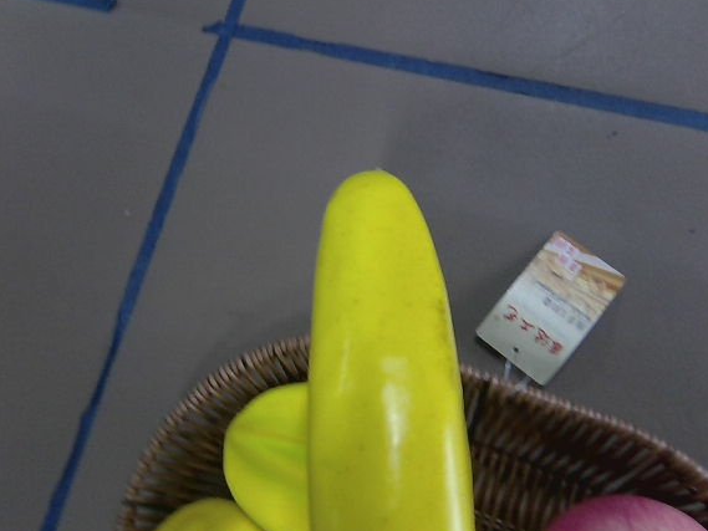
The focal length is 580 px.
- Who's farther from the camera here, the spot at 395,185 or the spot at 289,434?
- the spot at 289,434
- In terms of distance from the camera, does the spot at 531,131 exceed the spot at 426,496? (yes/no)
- yes
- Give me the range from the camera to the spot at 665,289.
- 30.1cm
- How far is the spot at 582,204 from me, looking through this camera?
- 31.6cm
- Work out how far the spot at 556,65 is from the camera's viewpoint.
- 33.2cm
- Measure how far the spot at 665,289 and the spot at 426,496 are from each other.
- 23.2cm
